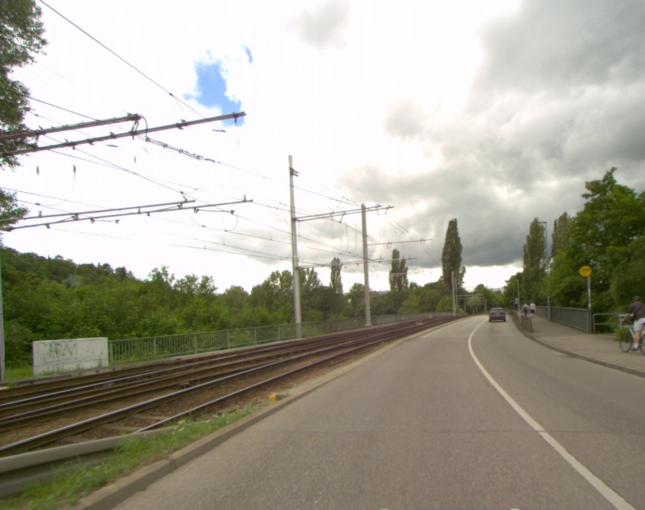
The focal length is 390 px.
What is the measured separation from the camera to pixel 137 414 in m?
8.14

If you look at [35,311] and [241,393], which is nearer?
[241,393]

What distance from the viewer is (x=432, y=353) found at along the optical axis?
46.0ft

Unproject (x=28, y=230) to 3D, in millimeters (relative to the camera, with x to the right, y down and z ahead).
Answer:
(-7703, -484, 12125)

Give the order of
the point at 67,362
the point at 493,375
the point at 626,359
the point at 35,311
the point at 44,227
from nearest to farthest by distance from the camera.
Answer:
the point at 493,375 < the point at 626,359 < the point at 44,227 < the point at 67,362 < the point at 35,311

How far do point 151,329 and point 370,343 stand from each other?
44.8ft

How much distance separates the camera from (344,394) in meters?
7.95

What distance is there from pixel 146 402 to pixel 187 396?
977 millimetres

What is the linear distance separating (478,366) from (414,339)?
9.65 m

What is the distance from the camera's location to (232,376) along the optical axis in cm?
1198

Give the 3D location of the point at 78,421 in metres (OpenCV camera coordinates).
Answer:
(-4.86, 3.43, 8.36)

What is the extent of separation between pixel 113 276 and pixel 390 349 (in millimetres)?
30690

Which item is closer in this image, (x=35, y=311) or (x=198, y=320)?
(x=35, y=311)

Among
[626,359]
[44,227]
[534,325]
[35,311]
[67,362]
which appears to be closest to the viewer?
[626,359]

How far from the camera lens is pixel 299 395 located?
26.0 feet

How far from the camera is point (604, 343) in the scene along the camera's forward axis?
1357 cm

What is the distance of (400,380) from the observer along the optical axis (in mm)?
9275

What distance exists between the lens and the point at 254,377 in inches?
471

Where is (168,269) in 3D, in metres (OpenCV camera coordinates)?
(-13.52, 1.66, 38.26)

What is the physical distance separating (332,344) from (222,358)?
5.44m

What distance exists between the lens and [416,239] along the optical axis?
3597 cm

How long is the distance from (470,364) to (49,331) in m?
19.6

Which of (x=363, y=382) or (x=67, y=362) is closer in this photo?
(x=363, y=382)
